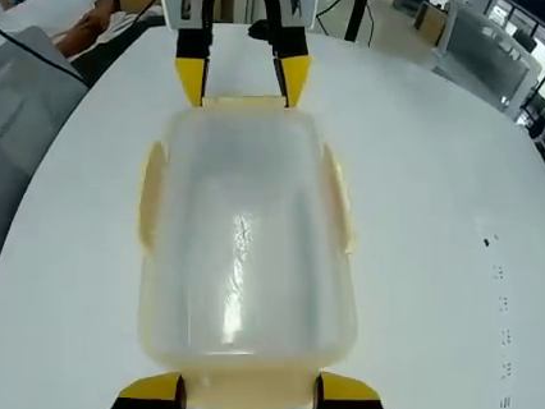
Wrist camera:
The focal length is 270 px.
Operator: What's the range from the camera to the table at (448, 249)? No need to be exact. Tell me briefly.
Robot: Depth: 26 centimetres.
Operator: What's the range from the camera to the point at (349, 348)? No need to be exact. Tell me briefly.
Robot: Depth: 19 centimetres.
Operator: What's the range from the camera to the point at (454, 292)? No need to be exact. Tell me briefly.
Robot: Depth: 24 centimetres.
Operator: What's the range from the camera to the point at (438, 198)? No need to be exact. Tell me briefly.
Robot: Depth: 30 centimetres.
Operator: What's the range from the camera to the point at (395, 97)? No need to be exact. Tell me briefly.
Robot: Depth: 42 centimetres.
